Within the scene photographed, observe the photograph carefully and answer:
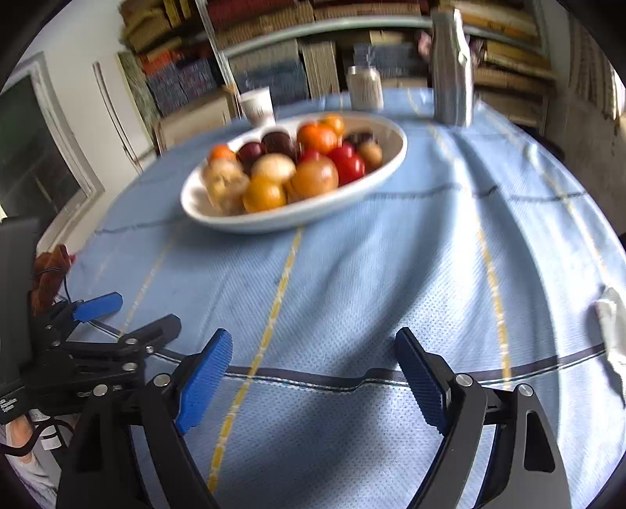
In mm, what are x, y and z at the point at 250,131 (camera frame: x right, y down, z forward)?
(-138, -292, 450)

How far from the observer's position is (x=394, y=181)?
219 mm

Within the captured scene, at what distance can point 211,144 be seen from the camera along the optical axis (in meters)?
0.472

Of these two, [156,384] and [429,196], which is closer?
[156,384]

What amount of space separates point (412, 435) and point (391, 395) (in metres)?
0.025

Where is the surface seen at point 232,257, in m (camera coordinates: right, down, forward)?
(-0.070, -0.008, 0.199)

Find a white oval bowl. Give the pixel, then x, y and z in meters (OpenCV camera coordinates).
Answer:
(313, 217), at (-0.001, -0.037, 0.180)

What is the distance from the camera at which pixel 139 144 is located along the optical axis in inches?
43.38

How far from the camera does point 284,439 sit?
101 mm

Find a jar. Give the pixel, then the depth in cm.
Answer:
(364, 88), 34.6 cm

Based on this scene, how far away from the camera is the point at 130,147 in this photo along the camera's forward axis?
1044mm

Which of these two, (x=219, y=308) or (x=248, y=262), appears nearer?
(x=219, y=308)

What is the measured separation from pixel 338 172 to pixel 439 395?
7.28 inches

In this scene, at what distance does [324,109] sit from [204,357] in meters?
0.526

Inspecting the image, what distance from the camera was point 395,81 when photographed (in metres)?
0.913

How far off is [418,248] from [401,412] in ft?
0.366

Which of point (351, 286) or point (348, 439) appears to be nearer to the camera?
point (348, 439)

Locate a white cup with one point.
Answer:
[258, 106]

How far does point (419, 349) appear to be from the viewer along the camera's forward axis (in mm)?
92

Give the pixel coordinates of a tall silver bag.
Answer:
(449,66)

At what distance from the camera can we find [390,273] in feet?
0.509
